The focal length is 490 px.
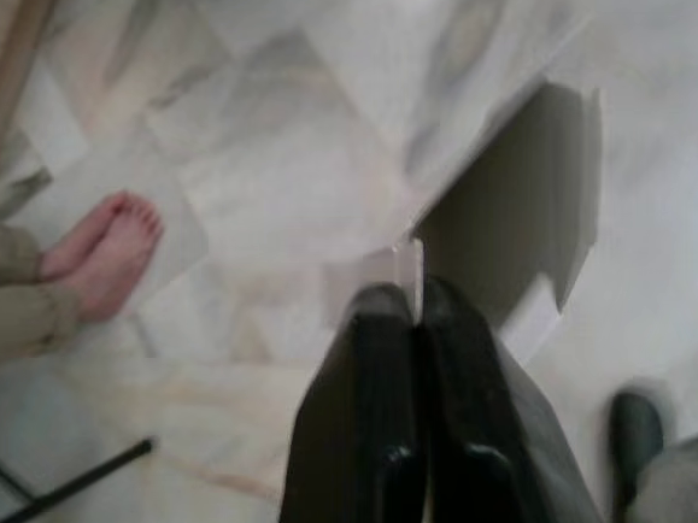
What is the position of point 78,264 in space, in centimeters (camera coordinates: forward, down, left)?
(84.8, 0.5, 45.9)

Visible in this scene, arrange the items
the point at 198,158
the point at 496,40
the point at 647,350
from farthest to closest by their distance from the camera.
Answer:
the point at 198,158 → the point at 496,40 → the point at 647,350

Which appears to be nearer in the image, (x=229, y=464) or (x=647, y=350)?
(x=647, y=350)

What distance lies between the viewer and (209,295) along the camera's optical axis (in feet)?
2.73

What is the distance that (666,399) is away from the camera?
1.907ft

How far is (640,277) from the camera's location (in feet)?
1.99

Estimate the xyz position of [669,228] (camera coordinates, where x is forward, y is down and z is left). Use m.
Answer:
(0.606, -0.042, -0.407)

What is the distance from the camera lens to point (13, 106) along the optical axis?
998mm

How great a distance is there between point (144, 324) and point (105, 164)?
31.2 cm

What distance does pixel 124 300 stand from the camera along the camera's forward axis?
2.879ft

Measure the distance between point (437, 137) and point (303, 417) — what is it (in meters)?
0.70

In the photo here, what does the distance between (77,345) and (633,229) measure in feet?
3.04

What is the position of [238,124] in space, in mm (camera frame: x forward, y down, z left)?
(854, -236, 192)

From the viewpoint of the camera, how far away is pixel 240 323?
2.650ft

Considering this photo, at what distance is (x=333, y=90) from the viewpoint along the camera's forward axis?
2.640 ft

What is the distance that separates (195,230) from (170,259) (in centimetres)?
6.9

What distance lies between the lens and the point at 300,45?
841 mm

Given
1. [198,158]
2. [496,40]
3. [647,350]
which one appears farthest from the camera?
[198,158]

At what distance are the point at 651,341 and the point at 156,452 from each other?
775 millimetres

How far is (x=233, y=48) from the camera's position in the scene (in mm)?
876

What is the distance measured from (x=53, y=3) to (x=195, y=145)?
45.6 centimetres

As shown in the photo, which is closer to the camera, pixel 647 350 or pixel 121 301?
pixel 647 350
